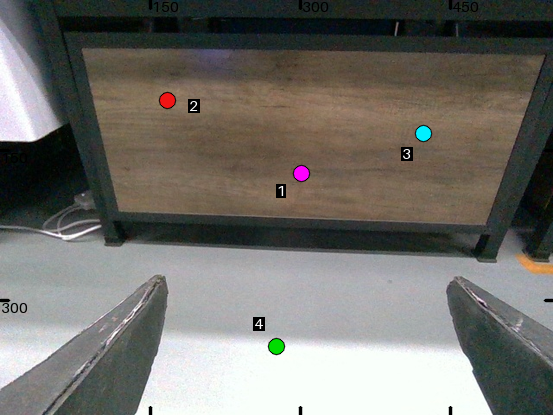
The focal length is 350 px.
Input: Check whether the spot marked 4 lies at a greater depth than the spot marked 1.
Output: No.
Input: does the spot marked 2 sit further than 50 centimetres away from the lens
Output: Yes.
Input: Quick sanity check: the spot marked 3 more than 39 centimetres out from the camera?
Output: Yes.
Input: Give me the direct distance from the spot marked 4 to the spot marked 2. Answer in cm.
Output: Around 56.3 centimetres.
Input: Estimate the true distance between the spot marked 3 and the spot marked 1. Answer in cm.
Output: Around 28.1 centimetres.
